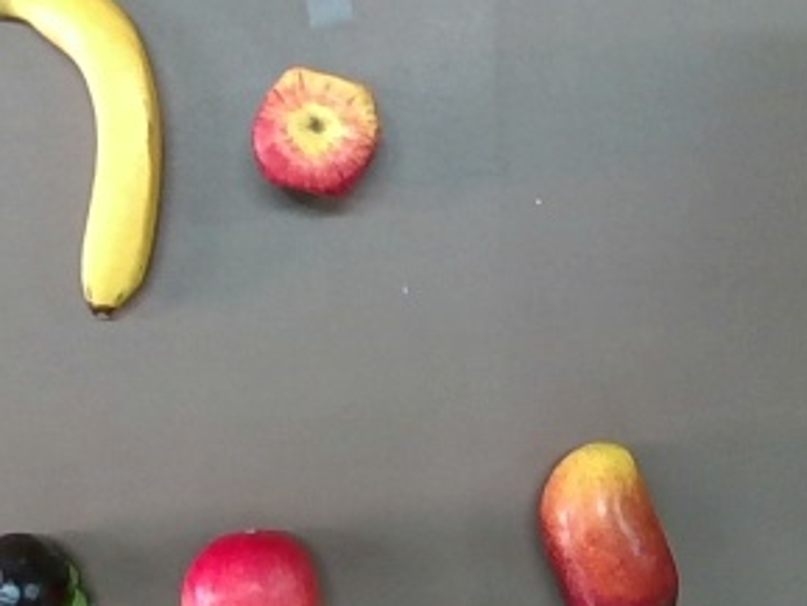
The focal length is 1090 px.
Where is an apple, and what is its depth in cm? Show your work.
Position in the image: (314, 121)
Edges: (255, 117), (373, 150)
Apparent span = √((373 − 255)² + (150 − 117)²) = 123 px
Actual span ≈ 6.2 cm
Distance from the camera = focal length × actual span ÷ apparent span = 1090 × 6.2 ÷ 123 = 54.9 cm
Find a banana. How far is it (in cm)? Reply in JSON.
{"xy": [65, 9], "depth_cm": 57.6}
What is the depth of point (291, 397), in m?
0.618
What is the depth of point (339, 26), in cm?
59.8
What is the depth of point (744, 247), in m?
0.602
